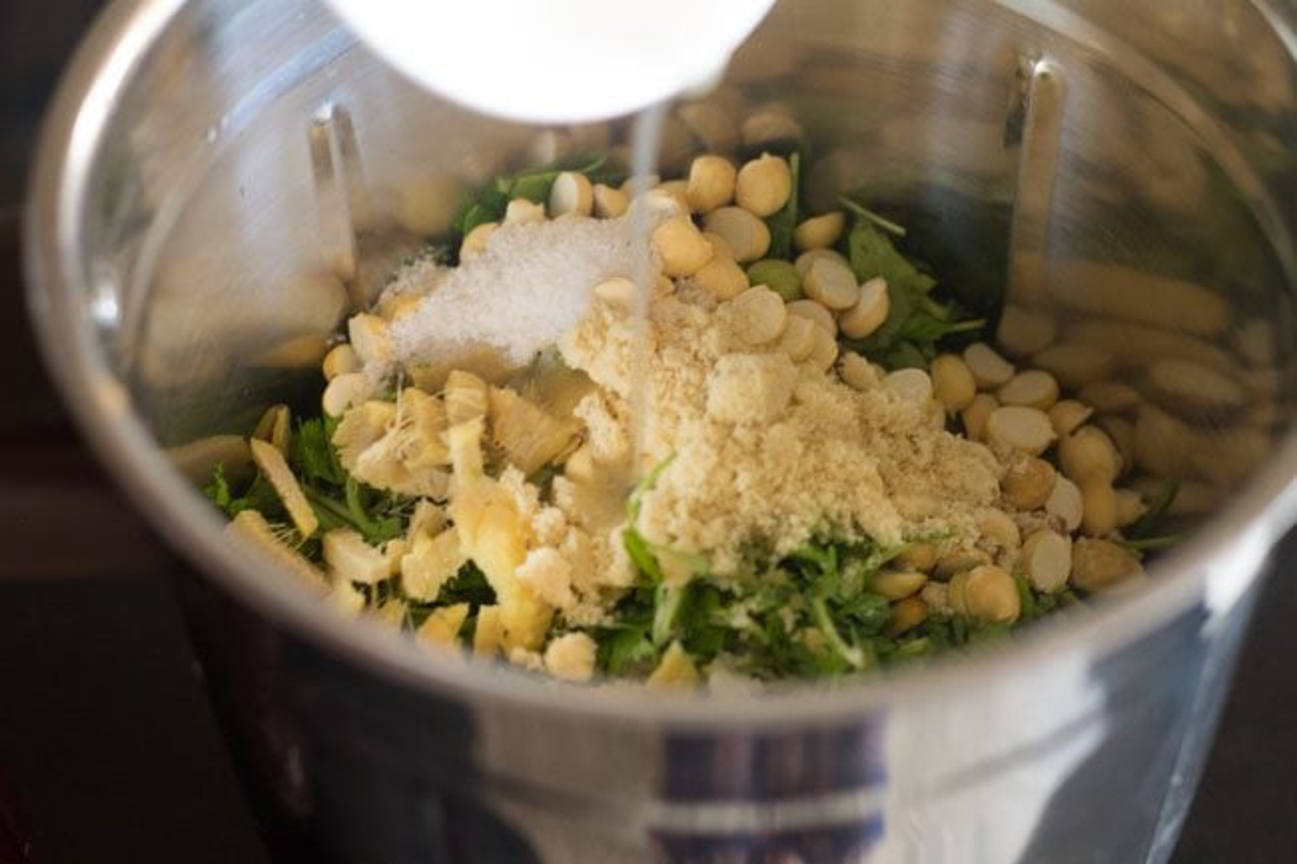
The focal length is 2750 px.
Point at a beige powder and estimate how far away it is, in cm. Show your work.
Pixel: (773, 445)
Edge pixels: (565, 358), (972, 517)
Span in the image = √((972 − 565)² + (517 − 358)²) = 437 px
Actual span ≈ 6.0 cm
Depth = focal length × actual span ÷ span in the image = 2750 × 6.0 ÷ 437 = 37.8 cm
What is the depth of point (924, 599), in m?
0.377
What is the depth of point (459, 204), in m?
0.413
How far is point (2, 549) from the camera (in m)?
0.328
